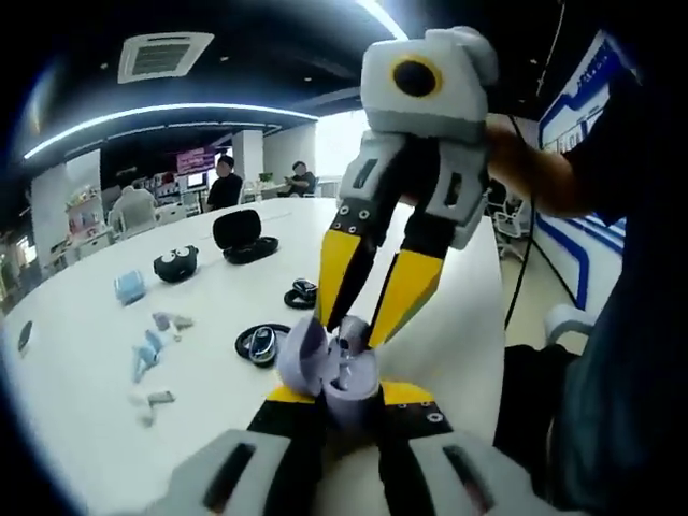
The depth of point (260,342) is 142 millimetres.
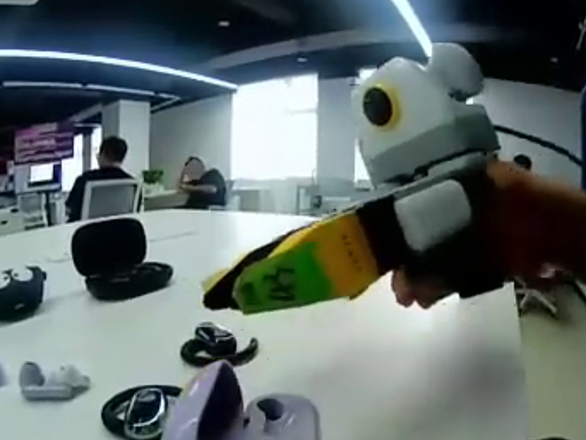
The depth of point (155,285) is 329 millimetres.
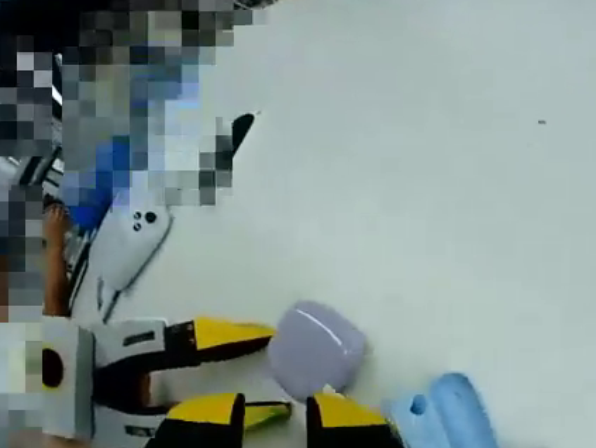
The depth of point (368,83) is 252 millimetres.
